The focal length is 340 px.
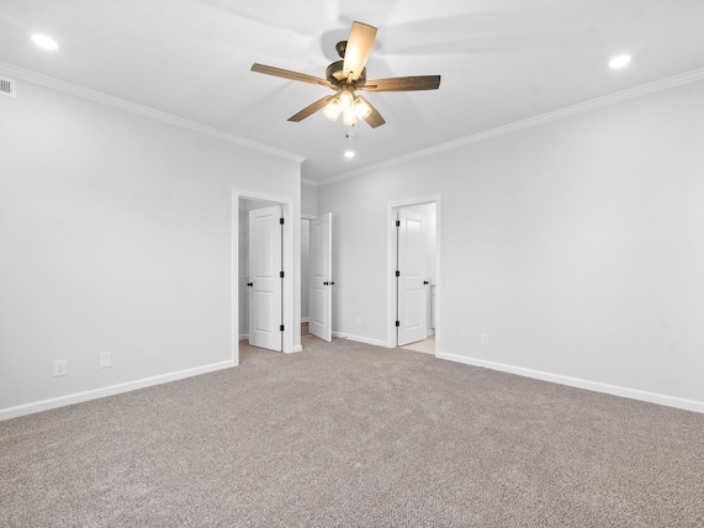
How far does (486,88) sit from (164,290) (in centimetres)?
360

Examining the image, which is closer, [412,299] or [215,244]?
[215,244]

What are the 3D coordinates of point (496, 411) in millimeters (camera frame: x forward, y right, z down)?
(2735, 1171, 1193)

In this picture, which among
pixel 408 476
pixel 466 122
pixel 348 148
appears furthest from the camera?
pixel 348 148

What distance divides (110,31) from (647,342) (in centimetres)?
471

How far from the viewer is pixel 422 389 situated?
3274 mm

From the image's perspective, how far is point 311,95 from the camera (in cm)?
308

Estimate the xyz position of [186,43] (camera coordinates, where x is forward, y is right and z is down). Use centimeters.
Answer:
(241, -113, -151)

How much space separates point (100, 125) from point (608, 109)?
463 centimetres

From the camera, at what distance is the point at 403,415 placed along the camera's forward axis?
107 inches

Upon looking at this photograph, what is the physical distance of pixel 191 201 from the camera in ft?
12.3

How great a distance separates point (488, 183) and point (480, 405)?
243 cm

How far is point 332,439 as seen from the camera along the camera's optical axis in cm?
234

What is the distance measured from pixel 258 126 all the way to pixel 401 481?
355 centimetres

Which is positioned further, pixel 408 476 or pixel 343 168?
pixel 343 168

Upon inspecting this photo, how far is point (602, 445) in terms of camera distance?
218cm

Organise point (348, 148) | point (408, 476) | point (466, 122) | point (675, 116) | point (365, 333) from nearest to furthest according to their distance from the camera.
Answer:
point (408, 476) < point (675, 116) < point (466, 122) < point (348, 148) < point (365, 333)

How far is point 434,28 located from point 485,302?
282 cm

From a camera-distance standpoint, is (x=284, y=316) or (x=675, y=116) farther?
(x=284, y=316)

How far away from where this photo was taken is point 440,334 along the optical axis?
4.35m

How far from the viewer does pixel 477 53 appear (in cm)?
246

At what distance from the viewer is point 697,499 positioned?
166 cm

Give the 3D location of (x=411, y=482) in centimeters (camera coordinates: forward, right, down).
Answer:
(185, 32, 119)
